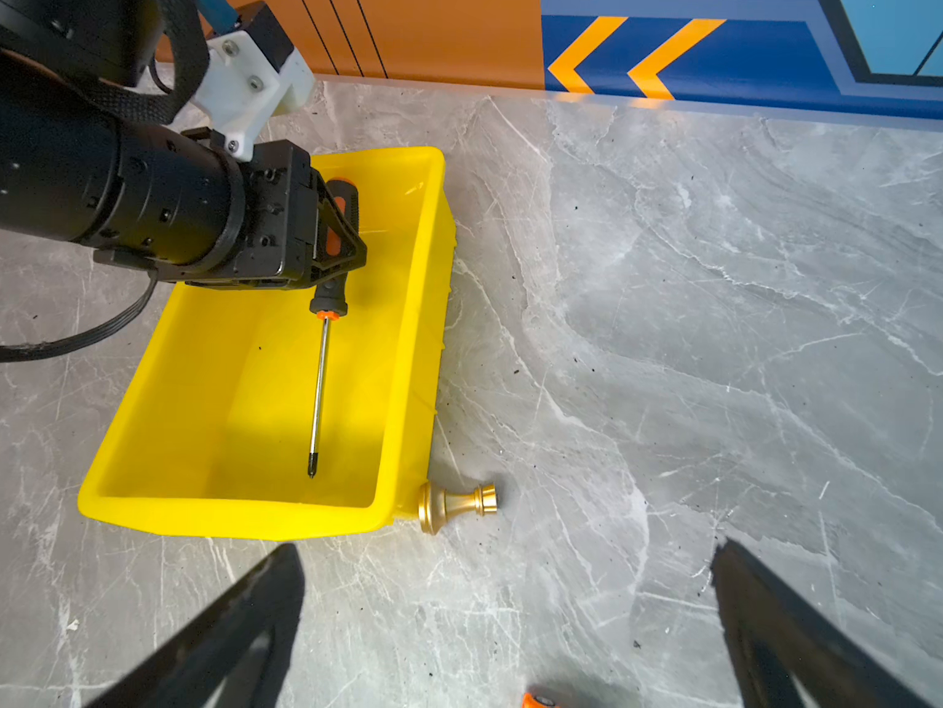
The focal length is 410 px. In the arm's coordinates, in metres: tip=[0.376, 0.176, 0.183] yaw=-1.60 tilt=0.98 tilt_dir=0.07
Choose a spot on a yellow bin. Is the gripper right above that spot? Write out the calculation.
Yellow bin: at (251, 513)
Where the gripper would land: (549, 565)
Gap right in the picture ~ -0.143 m
Gap up in the picture ~ 0.023 m
Picture right, in the arm's axes = (cos(yaw), sin(yaw)) = (cos(-1.60), sin(-1.60)) = (-0.029, -1.000)
Picture up, in the arm's axes = (-sin(yaw), cos(yaw)) = (1.000, -0.029)
Move = gap right * picture right + gap up * picture up = -0.143 * (-0.029, -1.000) + 0.023 * (1.000, -0.029) = (0.027, 0.142) m
New position = tip + move = (0.376, 0.176) + (0.027, 0.142) = (0.403, 0.318) m
Length of the move = sqrt(0.027**2 + 0.142**2) = 0.145 m
Lined up (within 0.02 m)? 0.145 >= 0.02, so no
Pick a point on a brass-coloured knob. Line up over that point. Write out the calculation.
Brass-coloured knob: at (458, 505)
Where the gripper would land: (549, 565)
Gap right in the picture ~ -0.052 m
Gap up in the picture ~ 0.030 m
Picture right, in the arm's axes = (cos(yaw), sin(yaw)) = (cos(-1.60), sin(-1.60)) = (-0.029, -1.000)
Picture up, in the arm's axes = (-sin(yaw), cos(yaw)) = (1.000, -0.029)
Move = gap right * picture right + gap up * picture up = -0.052 * (-0.029, -1.000) + 0.030 * (1.000, -0.029) = (0.032, 0.051) m
New position = tip + move = (0.376, 0.176) + (0.032, 0.051) = (0.408, 0.227) m
Length of the move = sqrt(0.032**2 + 0.051**2) = 0.060 m
Lined up before moving (within 0.02 m)? 0.060 >= 0.02, so no
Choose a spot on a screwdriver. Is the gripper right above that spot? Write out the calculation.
Screwdriver: at (320, 379)
Where the gripper would land: (549, 565)
Gap right in the picture ~ -0.151 m
Gap up in the picture ~ 0.109 m
Picture right, in the arm's axes = (cos(yaw), sin(yaw)) = (cos(-1.60), sin(-1.60)) = (-0.029, -1.000)
Picture up, in the arm's axes = (-sin(yaw), cos(yaw)) = (1.000, -0.029)
Move = gap right * picture right + gap up * picture up = -0.151 * (-0.029, -1.000) + 0.109 * (1.000, -0.029) = (0.113, 0.148) m
New position = tip + move = (0.376, 0.176) + (0.113, 0.148) = (0.489, 0.324) m
Length of the move = sqrt(0.113**2 + 0.148**2) = 0.186 m
Lined up (within 0.02 m)? 0.186 >= 0.02, so no
